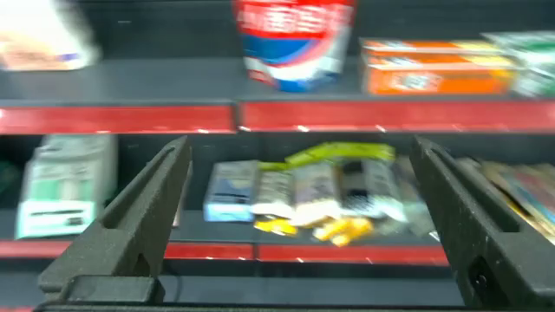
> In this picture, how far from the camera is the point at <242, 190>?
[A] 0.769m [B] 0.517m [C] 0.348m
A
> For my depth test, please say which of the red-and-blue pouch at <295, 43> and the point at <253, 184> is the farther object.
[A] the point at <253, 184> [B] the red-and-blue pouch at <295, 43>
A
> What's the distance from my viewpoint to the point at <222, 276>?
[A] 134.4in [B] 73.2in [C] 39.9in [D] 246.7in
C
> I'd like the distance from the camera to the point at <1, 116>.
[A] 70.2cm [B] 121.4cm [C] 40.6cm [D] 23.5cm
C
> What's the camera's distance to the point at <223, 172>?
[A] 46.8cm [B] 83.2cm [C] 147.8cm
B
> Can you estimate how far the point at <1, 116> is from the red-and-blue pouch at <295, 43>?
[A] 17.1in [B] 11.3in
A
